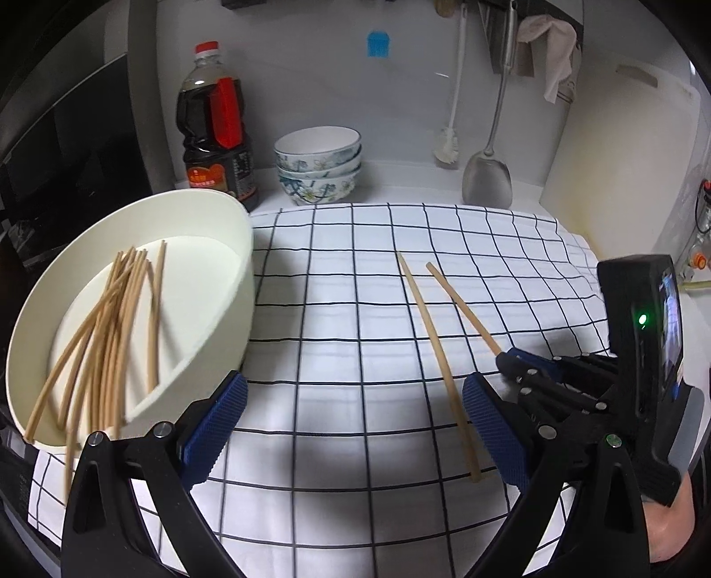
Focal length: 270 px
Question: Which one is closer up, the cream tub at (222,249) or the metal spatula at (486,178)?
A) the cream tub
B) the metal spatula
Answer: A

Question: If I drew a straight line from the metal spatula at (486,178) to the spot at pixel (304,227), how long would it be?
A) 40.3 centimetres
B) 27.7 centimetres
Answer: B

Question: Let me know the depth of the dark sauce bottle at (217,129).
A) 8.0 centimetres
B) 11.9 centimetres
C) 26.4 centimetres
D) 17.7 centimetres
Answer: C

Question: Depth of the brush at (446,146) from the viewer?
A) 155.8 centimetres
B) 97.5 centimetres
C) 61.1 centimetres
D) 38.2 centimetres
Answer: D

